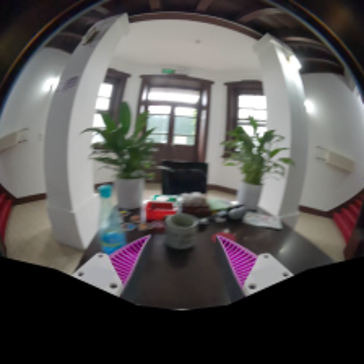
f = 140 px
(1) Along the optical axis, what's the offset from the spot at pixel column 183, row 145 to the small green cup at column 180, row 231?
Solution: -3.13 metres
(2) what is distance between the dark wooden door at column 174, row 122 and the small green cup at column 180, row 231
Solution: 3.41 metres
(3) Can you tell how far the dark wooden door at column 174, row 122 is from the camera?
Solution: 3.35 metres
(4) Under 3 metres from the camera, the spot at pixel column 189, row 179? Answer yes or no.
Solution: Yes
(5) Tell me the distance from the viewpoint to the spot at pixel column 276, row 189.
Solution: 1.21 metres
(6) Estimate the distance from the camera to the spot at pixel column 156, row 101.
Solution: 3.17 metres
